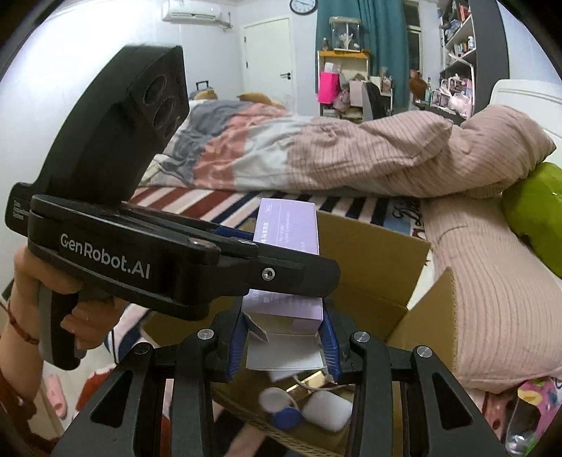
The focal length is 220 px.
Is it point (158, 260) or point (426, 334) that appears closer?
point (158, 260)

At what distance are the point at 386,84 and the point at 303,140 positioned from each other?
225.0 cm

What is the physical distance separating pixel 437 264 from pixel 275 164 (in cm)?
45.1

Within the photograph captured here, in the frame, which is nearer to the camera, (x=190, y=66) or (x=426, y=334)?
(x=426, y=334)

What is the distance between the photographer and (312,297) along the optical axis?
9.9 centimetres

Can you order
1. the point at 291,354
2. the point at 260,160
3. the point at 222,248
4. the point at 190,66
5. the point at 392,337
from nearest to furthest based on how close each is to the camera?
the point at 222,248 → the point at 291,354 → the point at 392,337 → the point at 260,160 → the point at 190,66

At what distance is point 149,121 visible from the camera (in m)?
0.081

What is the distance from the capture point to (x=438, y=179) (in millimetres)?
379

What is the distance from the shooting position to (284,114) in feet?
2.379

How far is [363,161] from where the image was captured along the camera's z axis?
435mm

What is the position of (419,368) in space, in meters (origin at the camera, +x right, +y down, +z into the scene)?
(0.049, 0.045, 0.055)

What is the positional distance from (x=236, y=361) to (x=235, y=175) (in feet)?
1.878

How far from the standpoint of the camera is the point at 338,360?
0.068m

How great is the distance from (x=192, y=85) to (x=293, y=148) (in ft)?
8.551

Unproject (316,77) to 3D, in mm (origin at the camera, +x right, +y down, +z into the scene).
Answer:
(480, -2160, 2262)

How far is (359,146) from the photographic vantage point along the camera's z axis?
0.445 meters

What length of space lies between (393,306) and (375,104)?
1.980 metres

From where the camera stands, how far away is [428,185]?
407mm

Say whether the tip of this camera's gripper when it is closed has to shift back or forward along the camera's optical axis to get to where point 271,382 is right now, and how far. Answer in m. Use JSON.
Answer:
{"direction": "forward", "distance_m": 0.092}

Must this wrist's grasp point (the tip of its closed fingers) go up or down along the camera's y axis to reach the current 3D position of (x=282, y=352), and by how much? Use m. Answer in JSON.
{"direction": "down", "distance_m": 0.023}

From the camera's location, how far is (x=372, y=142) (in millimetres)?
433

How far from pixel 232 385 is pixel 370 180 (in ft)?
1.618

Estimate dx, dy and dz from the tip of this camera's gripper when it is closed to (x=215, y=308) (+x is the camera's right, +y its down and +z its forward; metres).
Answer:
(-0.054, 0.020, 0.037)

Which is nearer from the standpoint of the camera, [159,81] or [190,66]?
[159,81]

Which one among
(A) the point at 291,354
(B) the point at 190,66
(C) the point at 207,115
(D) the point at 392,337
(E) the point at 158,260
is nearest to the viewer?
(E) the point at 158,260

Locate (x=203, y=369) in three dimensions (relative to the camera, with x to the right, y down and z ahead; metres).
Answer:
(-0.026, 0.044, 0.060)

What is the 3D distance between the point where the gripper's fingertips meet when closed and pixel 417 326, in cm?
11.9
